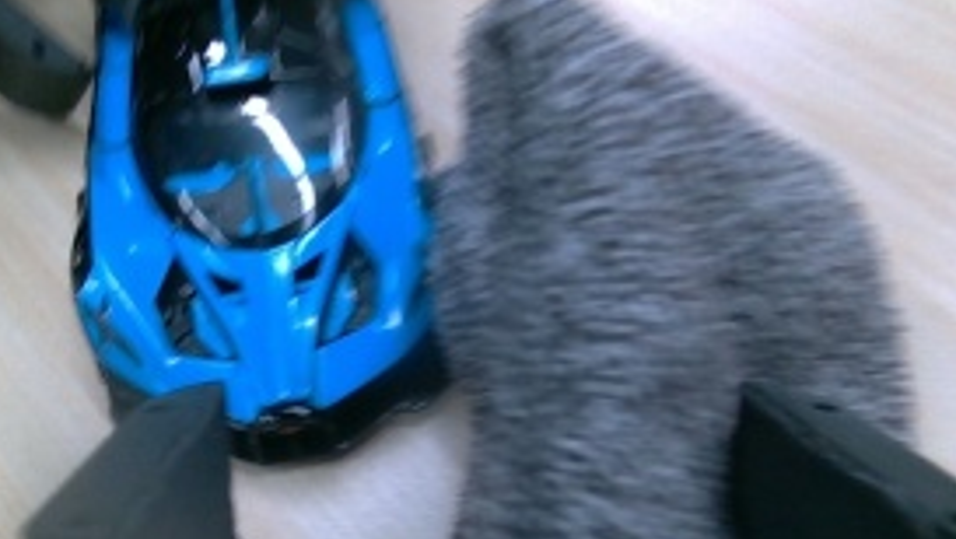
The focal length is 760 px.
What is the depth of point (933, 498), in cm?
6.7
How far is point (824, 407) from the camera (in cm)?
8.8
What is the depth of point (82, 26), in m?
0.201
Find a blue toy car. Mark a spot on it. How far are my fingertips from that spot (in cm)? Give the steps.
Where the fingertips would meet: at (472, 428), depth ≈ 11.2 cm
Blue toy car: at (250, 243), depth ≈ 13.3 cm
Ahead = object depth − fingertip depth = 13.3 − 11.2 = 2.1 cm
Right of the fingertips ≈ -3.7 cm
Down from the fingertips ≈ -3.1 cm
Total distance = √(ahead² + right² + down²) = √(2.1² + (-3.7)² + (-3.1)²) = 5.3 cm
